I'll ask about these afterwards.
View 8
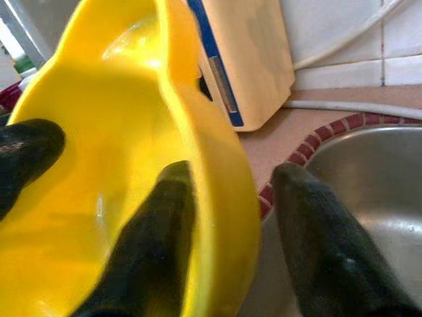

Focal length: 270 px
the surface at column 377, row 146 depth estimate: 12in.
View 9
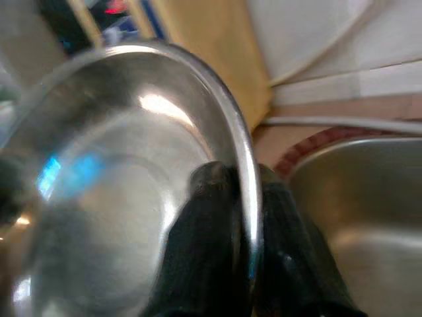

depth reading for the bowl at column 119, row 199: 6in.
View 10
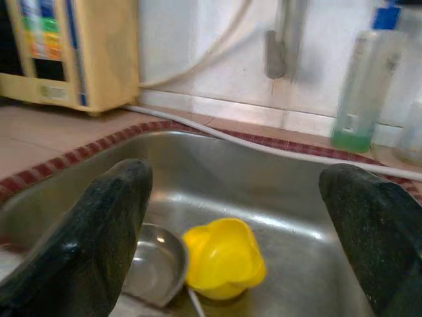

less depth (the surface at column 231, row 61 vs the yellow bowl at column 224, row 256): The yellow bowl at column 224, row 256.
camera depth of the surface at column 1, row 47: 17in.
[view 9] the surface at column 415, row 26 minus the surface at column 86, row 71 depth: 5in.
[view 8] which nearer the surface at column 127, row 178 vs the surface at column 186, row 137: The surface at column 186, row 137.
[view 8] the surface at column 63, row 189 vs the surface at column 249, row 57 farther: The surface at column 249, row 57.
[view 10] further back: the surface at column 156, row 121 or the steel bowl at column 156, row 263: The surface at column 156, row 121.
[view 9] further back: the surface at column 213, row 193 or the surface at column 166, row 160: The surface at column 166, row 160.
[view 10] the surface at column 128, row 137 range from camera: 17in.
